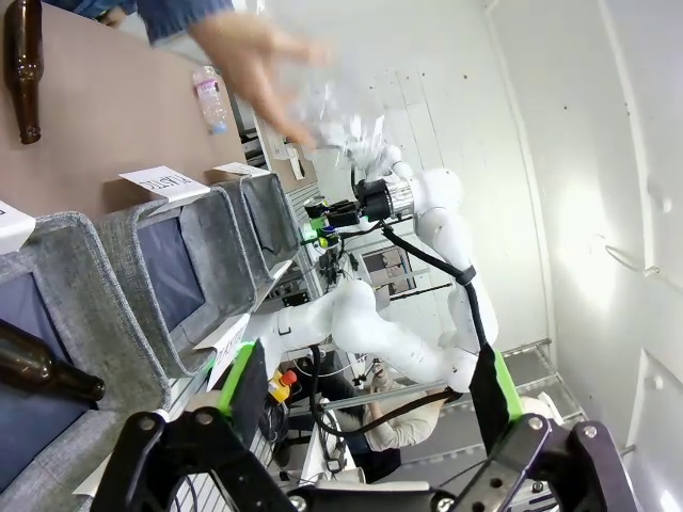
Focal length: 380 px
true distance the point at (105,146) to the point at (124,84) - 6 in
depth gap the point at (122,70) vs the point at (90,48) - 4 in
the point at (209,441) distance from lens - 4 in
the point at (51,205) depth estimate - 15 in
3D dist the point at (90,48) to the point at (146,469) - 27 in
the point at (105,146) z distance from camera - 19 in
estimated depth of the point at (146,469) - 3 in
the point at (124,84) depth estimate - 22 in
